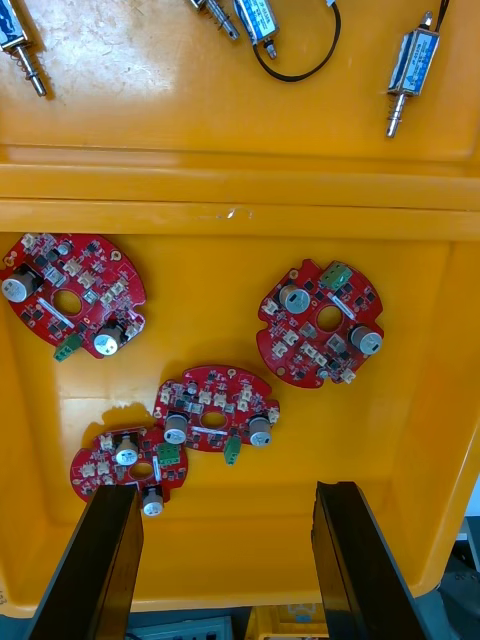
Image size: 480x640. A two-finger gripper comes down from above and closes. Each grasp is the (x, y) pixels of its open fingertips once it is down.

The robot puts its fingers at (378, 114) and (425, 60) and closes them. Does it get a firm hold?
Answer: No

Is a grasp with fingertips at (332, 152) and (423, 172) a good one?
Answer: No

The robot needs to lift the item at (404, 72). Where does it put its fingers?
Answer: [[371, 81], [430, 94]]

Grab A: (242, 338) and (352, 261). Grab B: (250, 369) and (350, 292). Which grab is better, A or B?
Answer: A

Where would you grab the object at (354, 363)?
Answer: [[244, 342], [353, 263]]

